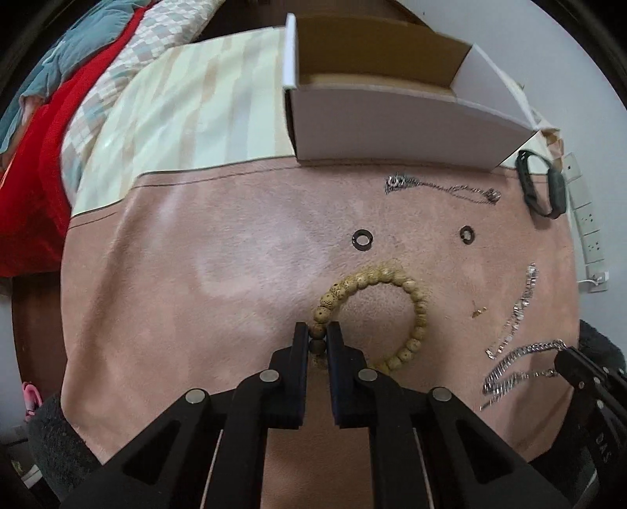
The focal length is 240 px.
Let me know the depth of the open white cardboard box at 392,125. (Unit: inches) around 5.0 inches
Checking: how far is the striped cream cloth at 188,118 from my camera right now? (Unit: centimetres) around 17.0 centimetres
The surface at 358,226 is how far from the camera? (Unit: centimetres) around 15.9 centimetres
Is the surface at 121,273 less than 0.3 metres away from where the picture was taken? yes
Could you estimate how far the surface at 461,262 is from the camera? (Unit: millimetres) around 155 millimetres
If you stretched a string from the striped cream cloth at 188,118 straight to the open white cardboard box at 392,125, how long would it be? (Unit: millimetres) around 178 millimetres
